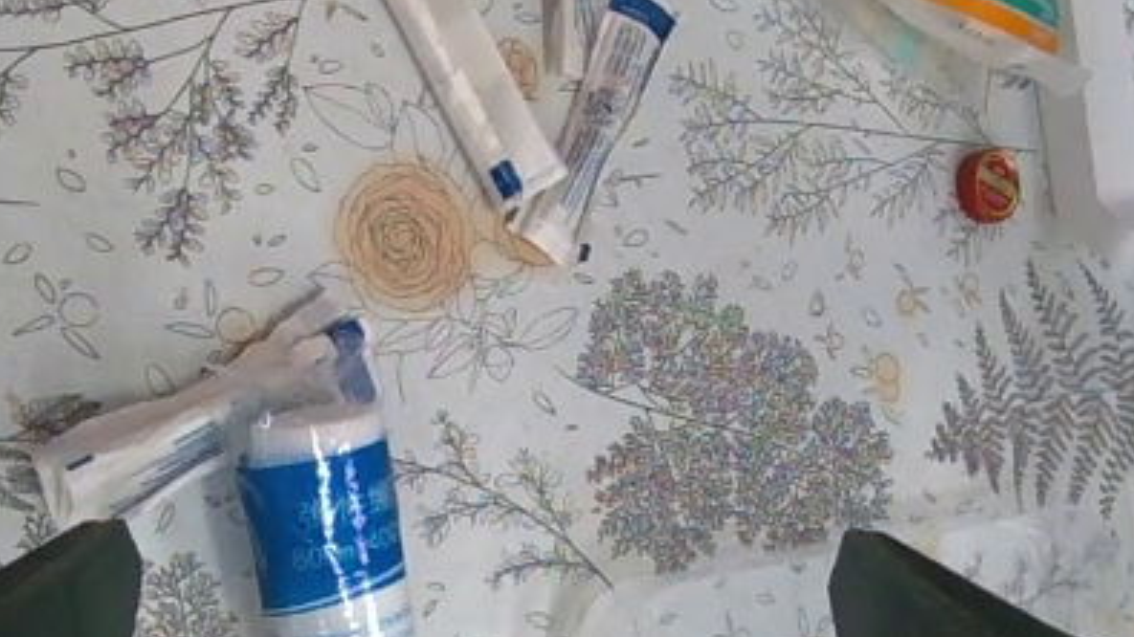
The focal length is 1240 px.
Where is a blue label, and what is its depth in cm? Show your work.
Position in the image: (317, 500)
Endpoints: (253, 543), (397, 517)
Apparent span = sqrt((397 - 253)^2 + (543 - 517)^2) = 146 px
Actual span ≈ 3.2 cm
Depth = focal length * actual span / apparent span = 1240 * 3.2 / 146 = 27.2 cm
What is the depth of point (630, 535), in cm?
35.4
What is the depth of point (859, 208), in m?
0.40
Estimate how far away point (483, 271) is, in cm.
33.1
